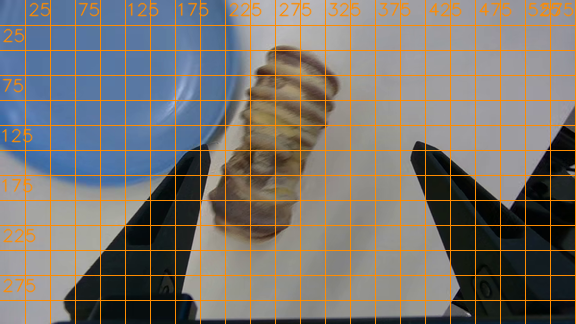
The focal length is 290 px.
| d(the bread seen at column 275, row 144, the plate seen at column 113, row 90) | 14.0 cm |
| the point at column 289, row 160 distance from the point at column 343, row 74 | 9.3 cm |
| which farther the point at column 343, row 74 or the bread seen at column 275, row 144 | the point at column 343, row 74 |
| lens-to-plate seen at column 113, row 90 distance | 22.8 cm |
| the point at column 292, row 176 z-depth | 21.3 cm |
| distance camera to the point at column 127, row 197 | 24.3 cm |
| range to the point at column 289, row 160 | 20.9 cm |
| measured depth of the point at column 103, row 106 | 22.9 cm |
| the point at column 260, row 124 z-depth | 20.2 cm |
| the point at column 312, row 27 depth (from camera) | 23.8 cm |
